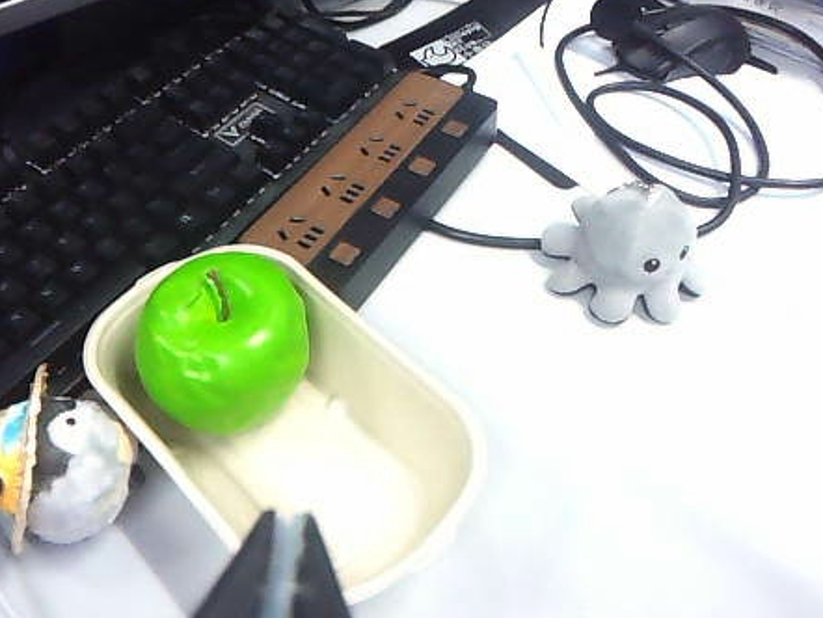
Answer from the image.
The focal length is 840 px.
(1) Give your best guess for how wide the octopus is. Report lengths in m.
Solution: Edge to edge, the octopus spans 0.084 metres.
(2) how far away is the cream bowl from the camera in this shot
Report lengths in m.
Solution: The cream bowl sits 0.368 metres from the camera.
